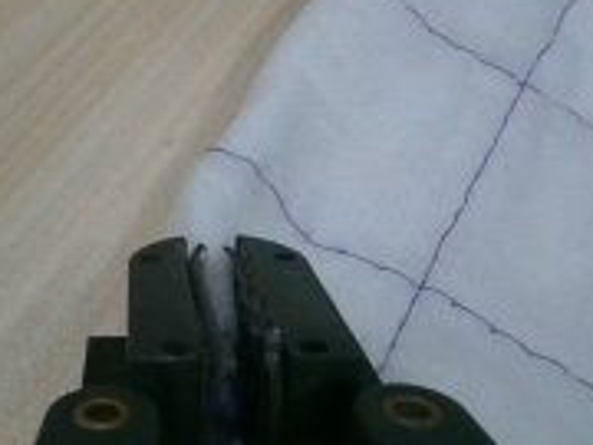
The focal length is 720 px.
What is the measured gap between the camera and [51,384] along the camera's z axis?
0.105 m

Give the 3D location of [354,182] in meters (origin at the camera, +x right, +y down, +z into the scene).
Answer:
(0.008, -0.006, 0.114)

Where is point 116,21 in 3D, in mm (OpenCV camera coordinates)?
(-36, -40, 138)

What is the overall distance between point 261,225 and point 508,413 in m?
0.041

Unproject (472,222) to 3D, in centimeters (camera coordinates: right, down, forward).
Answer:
(2.5, 0.0, 11.4)

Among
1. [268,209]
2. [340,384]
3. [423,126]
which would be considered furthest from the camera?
[423,126]

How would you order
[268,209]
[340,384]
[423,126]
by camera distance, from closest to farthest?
[340,384] < [268,209] < [423,126]

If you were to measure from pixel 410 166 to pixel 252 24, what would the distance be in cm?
4.7

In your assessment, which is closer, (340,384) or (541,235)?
(340,384)

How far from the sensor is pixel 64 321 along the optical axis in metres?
0.110

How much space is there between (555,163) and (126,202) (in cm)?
7.9

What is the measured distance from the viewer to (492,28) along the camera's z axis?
0.153 meters

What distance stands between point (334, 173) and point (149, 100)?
40mm

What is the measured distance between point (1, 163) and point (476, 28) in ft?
0.317

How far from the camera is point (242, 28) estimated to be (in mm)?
143

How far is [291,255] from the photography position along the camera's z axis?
0.096 meters

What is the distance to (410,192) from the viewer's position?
114 millimetres

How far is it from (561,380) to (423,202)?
0.031 meters

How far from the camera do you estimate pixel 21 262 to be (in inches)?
4.45

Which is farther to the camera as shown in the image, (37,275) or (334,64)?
(334,64)

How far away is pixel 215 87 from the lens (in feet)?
0.444

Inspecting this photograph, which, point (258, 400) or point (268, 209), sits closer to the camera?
point (258, 400)

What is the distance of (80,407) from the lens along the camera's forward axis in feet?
0.215
